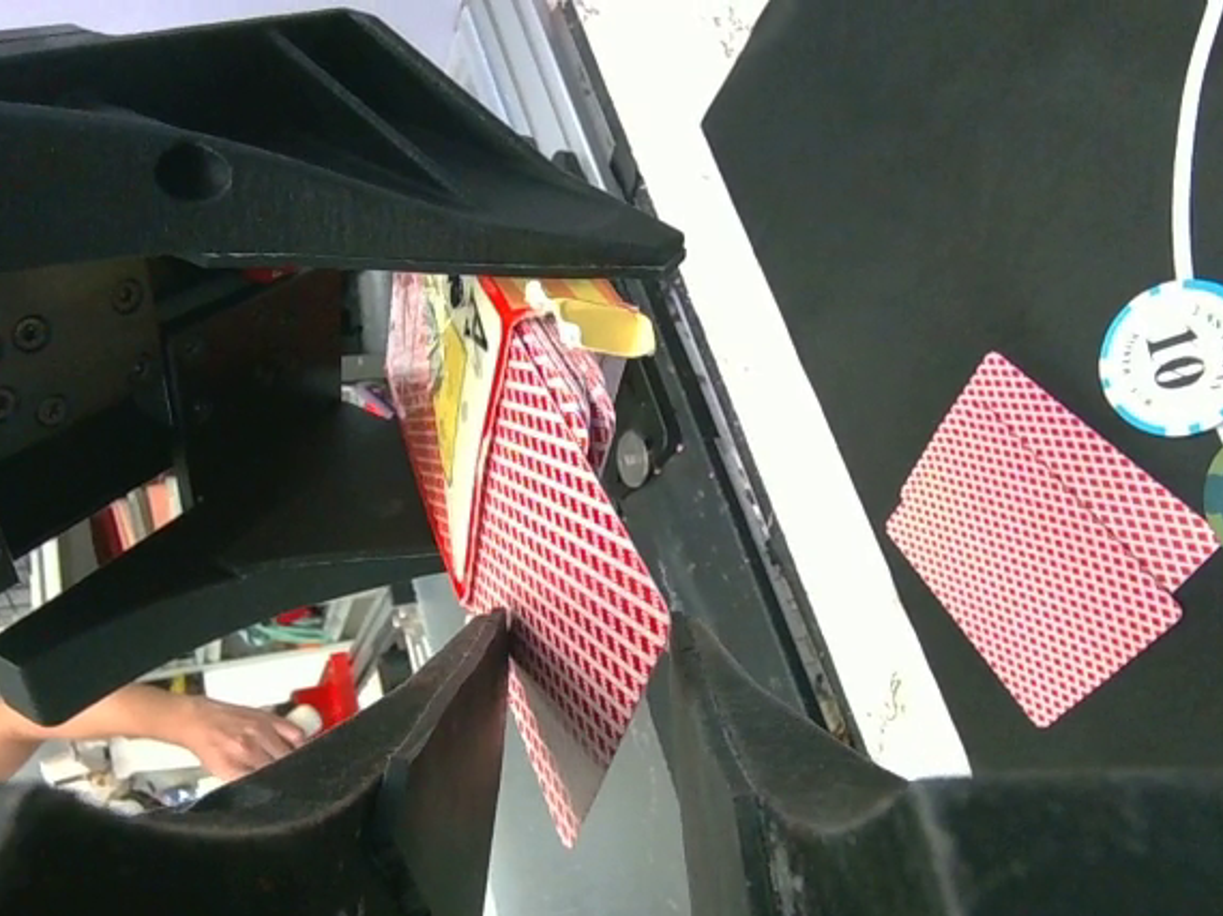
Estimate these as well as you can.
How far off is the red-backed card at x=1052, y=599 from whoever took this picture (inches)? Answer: 10.1 in
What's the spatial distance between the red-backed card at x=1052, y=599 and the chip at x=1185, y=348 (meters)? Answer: 0.082 m
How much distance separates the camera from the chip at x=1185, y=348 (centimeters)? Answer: 21.4 cm
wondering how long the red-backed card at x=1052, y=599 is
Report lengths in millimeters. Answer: 92 mm
